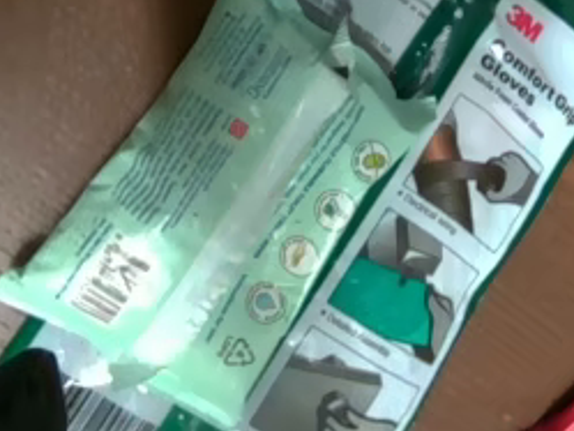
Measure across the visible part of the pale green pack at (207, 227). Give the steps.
Physical size ≈ 13.3 cm
Opposite edges: (92, 383), (346, 40)
Apparent size = √((346 − 92)² + (383 − 40)²) = 427 px
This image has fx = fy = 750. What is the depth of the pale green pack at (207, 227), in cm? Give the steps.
Distance = focal length × physical size ÷ apparent size = 750 × 13.3 ÷ 427 = 23.4 cm
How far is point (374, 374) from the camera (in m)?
0.258
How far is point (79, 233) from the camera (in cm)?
21.6
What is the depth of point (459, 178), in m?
0.264
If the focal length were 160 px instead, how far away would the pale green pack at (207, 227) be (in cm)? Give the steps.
Distance = focal length × physical size ÷ apparent size = 160 × 13.3 ÷ 427 = 5.0 cm
